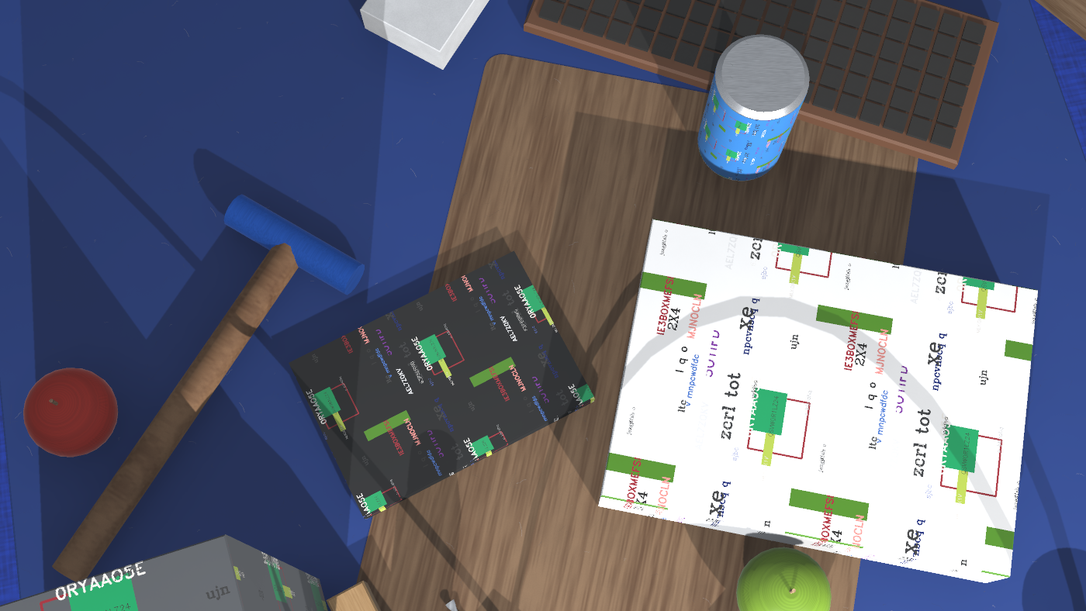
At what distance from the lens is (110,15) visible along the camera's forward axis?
1067mm

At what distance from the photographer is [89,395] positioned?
36.40 inches

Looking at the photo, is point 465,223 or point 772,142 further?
point 465,223

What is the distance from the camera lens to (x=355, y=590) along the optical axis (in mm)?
912

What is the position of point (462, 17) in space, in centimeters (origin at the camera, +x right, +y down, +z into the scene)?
(-6.3, -22.7, 103.1)

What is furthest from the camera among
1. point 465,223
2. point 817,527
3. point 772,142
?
point 465,223

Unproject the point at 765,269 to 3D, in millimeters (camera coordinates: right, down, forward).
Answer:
(161, -26, 947)

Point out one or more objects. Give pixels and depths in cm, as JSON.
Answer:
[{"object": "can", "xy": [752, 106], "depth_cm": 90.9}, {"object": "book", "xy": [440, 384], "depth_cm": 96.6}]

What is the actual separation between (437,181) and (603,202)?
13.1 centimetres

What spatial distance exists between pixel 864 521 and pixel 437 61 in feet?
1.576

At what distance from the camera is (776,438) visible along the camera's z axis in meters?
0.913

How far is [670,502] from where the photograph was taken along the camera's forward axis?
90.1 cm

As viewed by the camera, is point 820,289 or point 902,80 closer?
point 820,289

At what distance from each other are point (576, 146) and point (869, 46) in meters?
0.246

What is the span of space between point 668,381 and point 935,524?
0.675 feet

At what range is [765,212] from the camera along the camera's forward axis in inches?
40.01

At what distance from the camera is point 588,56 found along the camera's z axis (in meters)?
1.055

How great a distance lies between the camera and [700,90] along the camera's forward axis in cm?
104.6
